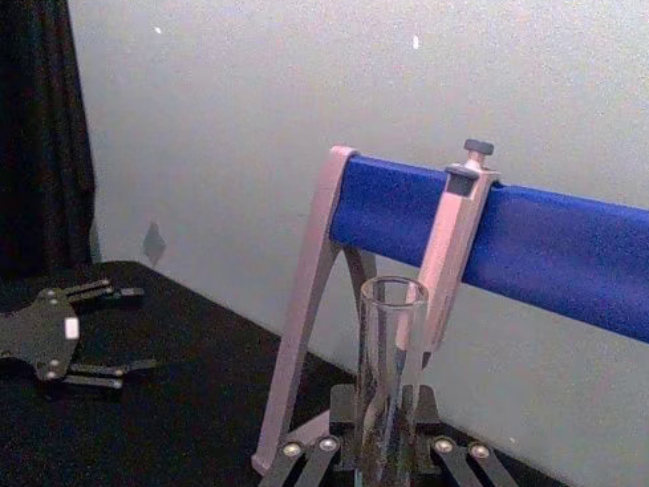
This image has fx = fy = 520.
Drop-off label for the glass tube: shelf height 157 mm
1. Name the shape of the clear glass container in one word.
Cylinder
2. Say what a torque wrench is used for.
Tightening bolts to a set torque
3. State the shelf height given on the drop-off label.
The shelf height on the label is 157 mm.
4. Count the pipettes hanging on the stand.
There is one pipette hanging on the stand.
5. Need depth of the dark curtain seen at (4,116) from the camera.
Roughly 35.6 inches.
6. dist the dark curtain seen at (4,116) to the tube seen at (392,354)?
Roughly 38.7 inches.
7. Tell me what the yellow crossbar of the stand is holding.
The crossbar is blue; it holds a pipette.
